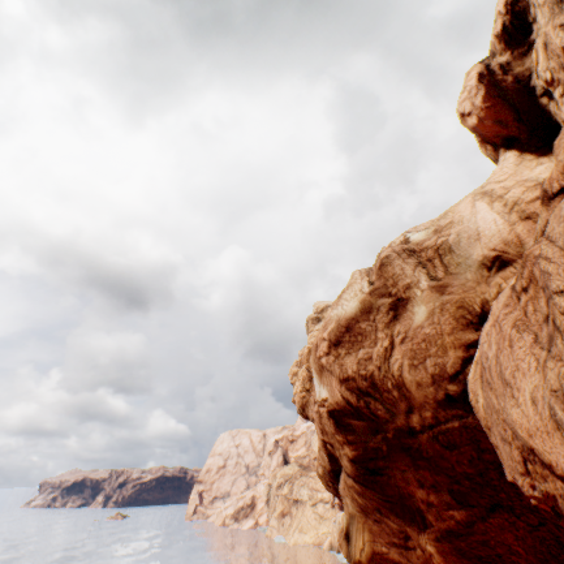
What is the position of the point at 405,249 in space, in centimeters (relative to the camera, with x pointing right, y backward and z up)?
(538, -1912, 162)

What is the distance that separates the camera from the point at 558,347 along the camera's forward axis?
34.0 ft

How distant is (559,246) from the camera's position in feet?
33.1

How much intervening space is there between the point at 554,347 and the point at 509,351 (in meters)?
1.99

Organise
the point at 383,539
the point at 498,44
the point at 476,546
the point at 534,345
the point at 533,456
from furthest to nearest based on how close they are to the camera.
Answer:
1. the point at 383,539
2. the point at 476,546
3. the point at 498,44
4. the point at 533,456
5. the point at 534,345

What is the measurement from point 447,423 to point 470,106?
12802mm

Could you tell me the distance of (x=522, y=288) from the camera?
12513 millimetres

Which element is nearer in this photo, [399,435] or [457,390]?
[457,390]

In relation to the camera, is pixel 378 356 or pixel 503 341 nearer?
pixel 503 341

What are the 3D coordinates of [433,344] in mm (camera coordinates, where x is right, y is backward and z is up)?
(5909, -17821, -2301)

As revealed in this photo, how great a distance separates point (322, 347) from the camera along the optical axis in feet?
69.8

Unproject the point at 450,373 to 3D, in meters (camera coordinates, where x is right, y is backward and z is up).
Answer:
(6.37, -17.48, -3.33)

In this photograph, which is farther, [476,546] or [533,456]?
[476,546]

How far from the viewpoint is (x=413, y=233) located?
63.0 ft

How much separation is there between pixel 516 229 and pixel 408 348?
6213 millimetres

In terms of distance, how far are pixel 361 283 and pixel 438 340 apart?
4429 millimetres

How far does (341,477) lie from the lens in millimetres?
23732

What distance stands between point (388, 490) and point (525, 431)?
34.1 feet

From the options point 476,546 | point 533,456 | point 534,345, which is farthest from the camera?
point 476,546

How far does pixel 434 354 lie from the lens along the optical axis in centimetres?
1776

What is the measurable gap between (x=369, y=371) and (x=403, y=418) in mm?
2204

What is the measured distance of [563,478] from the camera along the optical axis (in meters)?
11.5

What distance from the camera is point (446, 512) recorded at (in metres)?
19.5
